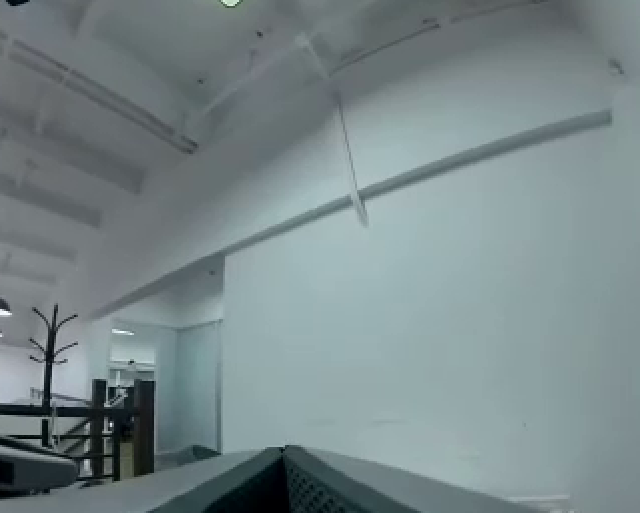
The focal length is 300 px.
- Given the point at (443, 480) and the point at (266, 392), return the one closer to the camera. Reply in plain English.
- The point at (443, 480), it seems.
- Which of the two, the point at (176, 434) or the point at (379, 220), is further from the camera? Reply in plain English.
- Probably the point at (176, 434).
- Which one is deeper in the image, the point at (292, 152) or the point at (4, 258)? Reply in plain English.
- The point at (4, 258) is farther.
